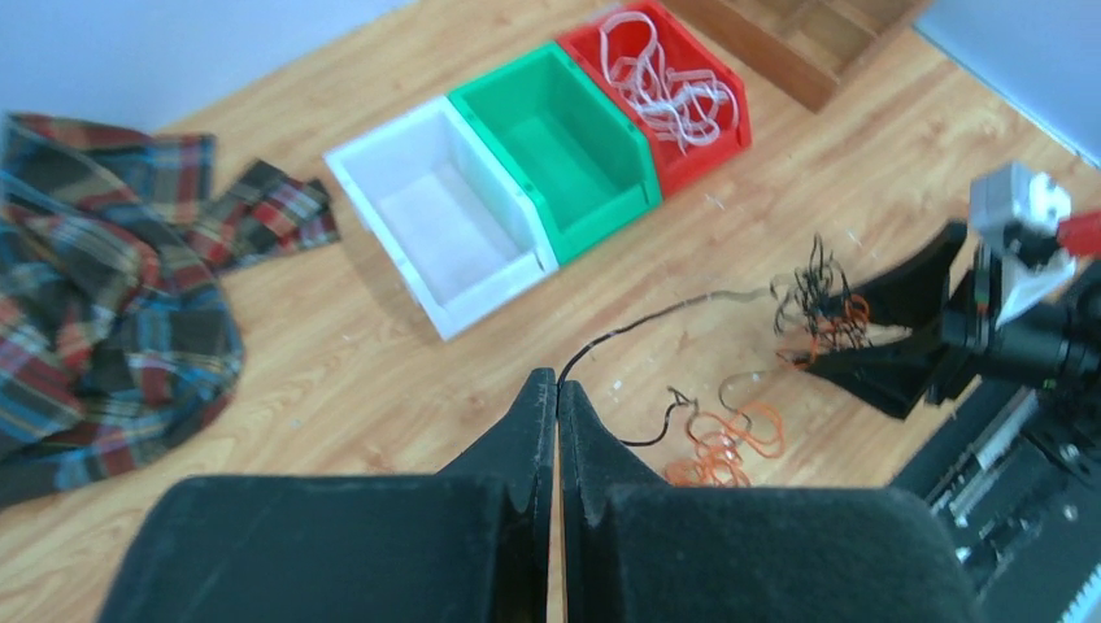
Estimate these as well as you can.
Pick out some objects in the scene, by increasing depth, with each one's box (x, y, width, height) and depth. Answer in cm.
orange cable: [775, 295, 96, 75]; 42.3 cm
plaid cloth: [0, 116, 338, 389]; 45.1 cm
orange cable: [665, 402, 121, 85]; 47.4 cm
red plastic bin: [556, 0, 196, 197]; 52.6 cm
white plastic bin: [326, 96, 232, 244]; 53.5 cm
white cable: [600, 12, 140, 140]; 55.6 cm
green plastic bin: [449, 43, 213, 222]; 57.1 cm

